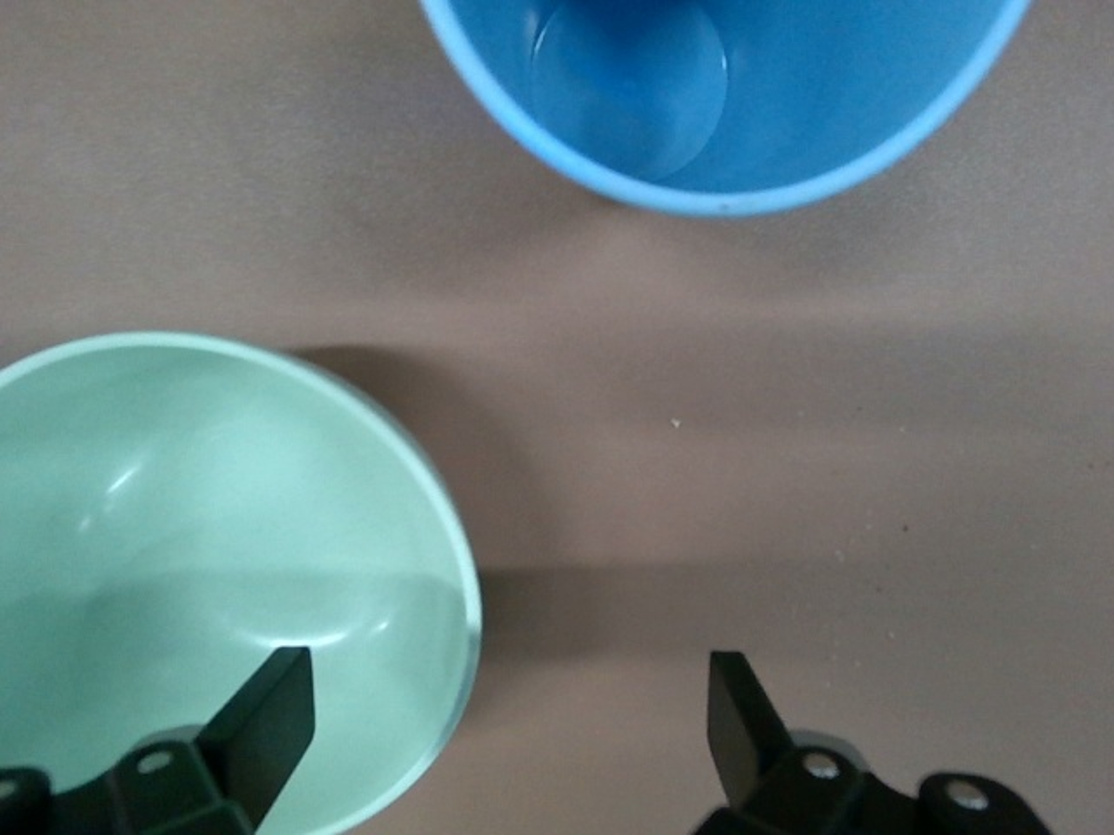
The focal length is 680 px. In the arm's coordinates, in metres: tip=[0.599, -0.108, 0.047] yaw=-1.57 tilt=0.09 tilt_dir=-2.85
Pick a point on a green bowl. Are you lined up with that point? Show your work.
Green bowl: at (214, 505)
Where the gripper would land: (521, 573)
Gap right in the image ≈ -0.092 m
Gap up in the image ≈ 0.027 m
Image right, in the arm's axes = (cos(yaw), sin(yaw)) = (cos(-1.57), sin(-1.57)) = (0.001, -1.000)
Image up, in the arm's axes = (-sin(yaw), cos(yaw)) = (1.000, 0.001)
Move = gap right × image right + gap up × image up = -0.092 × (0.001, -1.000) + 0.027 × (1.000, 0.001) = (0.027, 0.092) m
New position = tip + move = (0.599, -0.108) + (0.027, 0.092) = (0.626, -0.016) m
Length of the move = √(0.027² + 0.092²) = 0.096 m
Lined up (within 0.02 m)? 0.096 ≥ 0.02, so no
